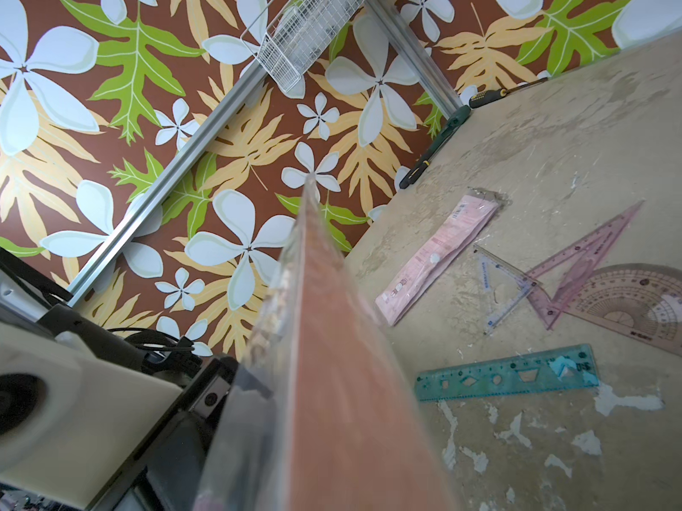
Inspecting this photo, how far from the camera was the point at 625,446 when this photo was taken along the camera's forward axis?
168 millimetres

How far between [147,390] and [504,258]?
33.9 cm

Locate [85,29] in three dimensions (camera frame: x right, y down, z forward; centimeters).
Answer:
(-48.2, -39.8, 54.3)

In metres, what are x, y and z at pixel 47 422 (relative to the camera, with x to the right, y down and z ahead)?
(-0.097, 0.052, 0.096)

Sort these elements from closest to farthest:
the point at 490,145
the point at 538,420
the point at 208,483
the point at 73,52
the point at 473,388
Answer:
the point at 208,483 < the point at 538,420 < the point at 473,388 < the point at 490,145 < the point at 73,52

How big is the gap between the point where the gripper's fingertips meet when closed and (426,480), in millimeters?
186

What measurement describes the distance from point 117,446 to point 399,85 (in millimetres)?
807

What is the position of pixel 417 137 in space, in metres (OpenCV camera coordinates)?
(0.205, -0.293, 0.763)

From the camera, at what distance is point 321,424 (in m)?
0.154

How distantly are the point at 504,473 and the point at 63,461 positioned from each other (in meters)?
0.253

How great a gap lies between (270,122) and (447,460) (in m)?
0.665

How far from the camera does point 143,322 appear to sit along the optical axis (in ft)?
2.213

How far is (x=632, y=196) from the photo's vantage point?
25.3 centimetres

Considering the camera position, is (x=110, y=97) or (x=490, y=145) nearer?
(x=490, y=145)

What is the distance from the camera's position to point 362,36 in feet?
2.230

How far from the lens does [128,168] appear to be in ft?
1.984

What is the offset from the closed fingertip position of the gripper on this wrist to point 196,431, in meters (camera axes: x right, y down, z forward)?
(-0.061, 0.017, 0.024)

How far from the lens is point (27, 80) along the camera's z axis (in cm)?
53.6

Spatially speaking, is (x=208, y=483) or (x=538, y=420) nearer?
(x=208, y=483)

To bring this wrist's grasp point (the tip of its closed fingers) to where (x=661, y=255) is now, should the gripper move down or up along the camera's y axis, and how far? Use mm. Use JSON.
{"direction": "up", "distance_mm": 50}

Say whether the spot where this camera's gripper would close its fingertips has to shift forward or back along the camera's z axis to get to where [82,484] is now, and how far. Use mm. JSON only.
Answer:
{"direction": "forward", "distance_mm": 22}

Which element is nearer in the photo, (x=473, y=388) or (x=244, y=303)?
(x=473, y=388)

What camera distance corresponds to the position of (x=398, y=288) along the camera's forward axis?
1.428ft

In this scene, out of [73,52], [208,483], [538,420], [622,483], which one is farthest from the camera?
[73,52]

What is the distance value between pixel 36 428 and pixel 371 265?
0.514 m

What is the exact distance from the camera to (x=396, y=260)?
20.24 inches

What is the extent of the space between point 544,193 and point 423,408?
26.8cm
